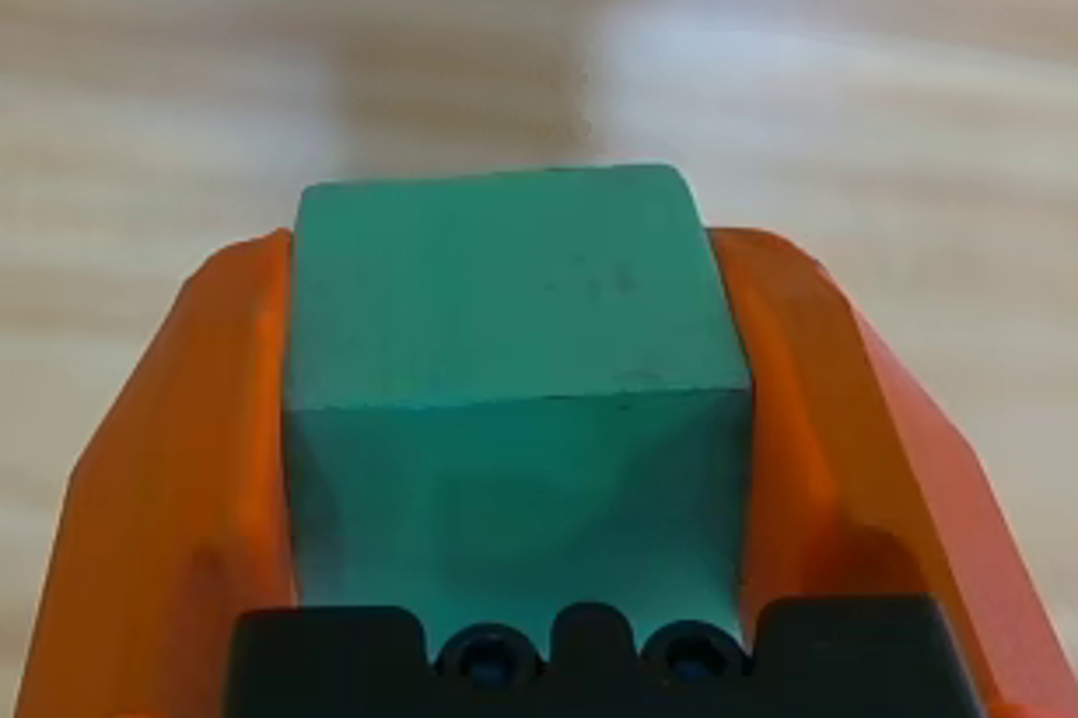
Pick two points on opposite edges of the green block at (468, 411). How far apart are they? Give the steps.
Real span ≈ 3.9 cm
Endpoints: (285, 421), (750, 398)
Span in the image = √((750 - 285)² + (421 - 398)²) = 466 px
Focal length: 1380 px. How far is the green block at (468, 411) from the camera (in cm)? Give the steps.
Depth = focal length · real span / span in the image = 1380 · 3.9 / 466 = 11.5 cm
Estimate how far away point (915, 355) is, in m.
0.203
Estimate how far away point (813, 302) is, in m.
0.121
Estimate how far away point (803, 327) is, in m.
0.118
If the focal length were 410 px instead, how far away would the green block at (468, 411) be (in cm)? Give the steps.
Depth = focal length · real span / span in the image = 410 · 3.9 / 466 = 3.4 cm
